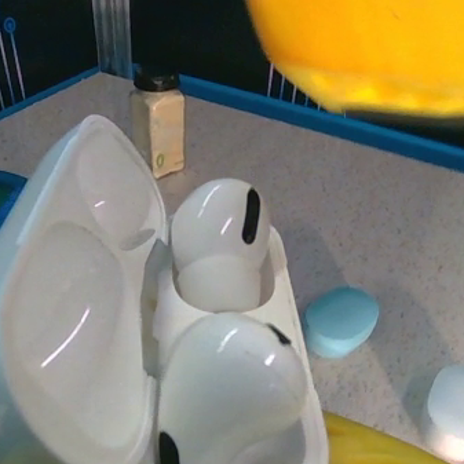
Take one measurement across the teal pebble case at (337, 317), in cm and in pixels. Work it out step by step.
Real span ≈ 4.3 cm
Edge pixels: (323, 295), (357, 347)
Span in pixels = √((357 - 323)² + (347 - 295)²) = 62 px
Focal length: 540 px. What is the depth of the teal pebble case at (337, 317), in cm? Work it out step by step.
Depth = focal length × real span / span in pixels = 540 × 4.3 / 62 = 37.5 cm
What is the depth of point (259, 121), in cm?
66.1
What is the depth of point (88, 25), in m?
0.771
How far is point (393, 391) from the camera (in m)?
0.354
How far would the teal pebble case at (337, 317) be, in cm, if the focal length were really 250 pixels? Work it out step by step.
Depth = focal length × real span / span in pixels = 250 × 4.3 / 62 = 17.3 cm
